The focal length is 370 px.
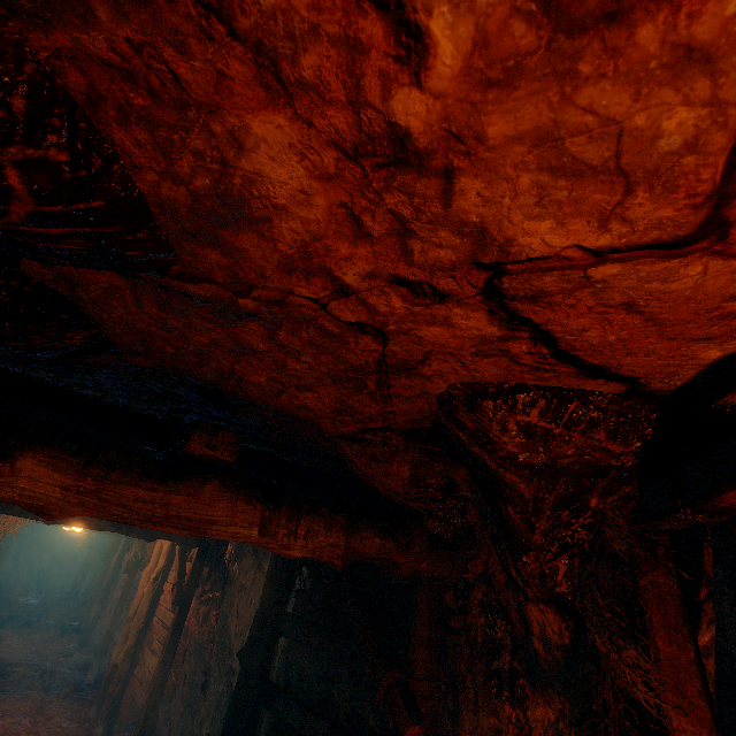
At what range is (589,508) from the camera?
216 cm

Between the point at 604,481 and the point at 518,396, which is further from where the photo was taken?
the point at 604,481

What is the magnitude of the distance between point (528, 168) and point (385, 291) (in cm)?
69

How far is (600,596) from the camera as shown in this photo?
6.75ft

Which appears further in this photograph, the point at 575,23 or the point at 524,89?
the point at 524,89

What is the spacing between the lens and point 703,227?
87 cm

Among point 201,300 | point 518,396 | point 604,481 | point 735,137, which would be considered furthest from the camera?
point 604,481

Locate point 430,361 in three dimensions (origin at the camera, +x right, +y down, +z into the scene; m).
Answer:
(0.31, -0.03, 1.81)

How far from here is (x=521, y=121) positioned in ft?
2.53

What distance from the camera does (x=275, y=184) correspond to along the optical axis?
1.15 m

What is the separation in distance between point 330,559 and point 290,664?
3.48 meters

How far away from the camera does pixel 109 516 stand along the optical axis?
68.9 inches

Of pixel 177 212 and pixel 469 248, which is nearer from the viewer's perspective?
pixel 469 248

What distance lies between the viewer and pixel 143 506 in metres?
1.78

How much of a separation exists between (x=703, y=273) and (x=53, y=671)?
1635 centimetres

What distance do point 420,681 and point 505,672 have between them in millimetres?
608

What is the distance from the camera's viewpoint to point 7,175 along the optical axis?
1.01m

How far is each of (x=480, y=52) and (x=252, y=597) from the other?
23.5ft

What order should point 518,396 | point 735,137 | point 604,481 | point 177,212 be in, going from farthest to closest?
point 604,481
point 518,396
point 177,212
point 735,137

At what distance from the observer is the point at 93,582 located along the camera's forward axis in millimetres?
19188

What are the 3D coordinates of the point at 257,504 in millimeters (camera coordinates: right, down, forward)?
(-614, 754, 2037)

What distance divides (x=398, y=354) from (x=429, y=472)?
51.2 inches

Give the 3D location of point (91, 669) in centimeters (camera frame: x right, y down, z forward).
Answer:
(-779, 850, 1036)
